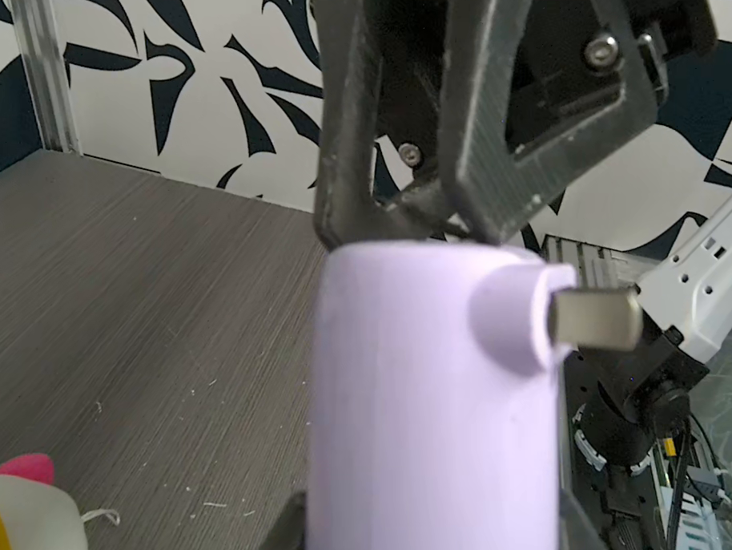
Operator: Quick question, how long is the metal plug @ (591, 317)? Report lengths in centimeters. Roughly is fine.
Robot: approximately 1 cm
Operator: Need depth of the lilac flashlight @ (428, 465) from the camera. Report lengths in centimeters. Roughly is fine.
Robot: approximately 7 cm
